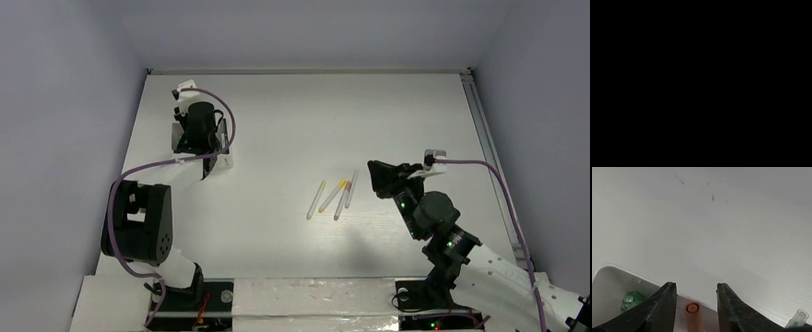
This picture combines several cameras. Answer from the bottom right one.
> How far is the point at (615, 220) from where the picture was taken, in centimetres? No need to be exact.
approx. 31 centimetres
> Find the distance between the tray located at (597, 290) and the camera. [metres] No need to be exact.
approx. 0.15 metres
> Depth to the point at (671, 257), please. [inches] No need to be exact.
approx. 11 inches
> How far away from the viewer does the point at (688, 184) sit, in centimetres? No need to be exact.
approx. 34 centimetres
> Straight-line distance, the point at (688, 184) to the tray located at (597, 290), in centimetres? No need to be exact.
approx. 23 centimetres
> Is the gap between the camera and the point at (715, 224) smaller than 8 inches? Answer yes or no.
no
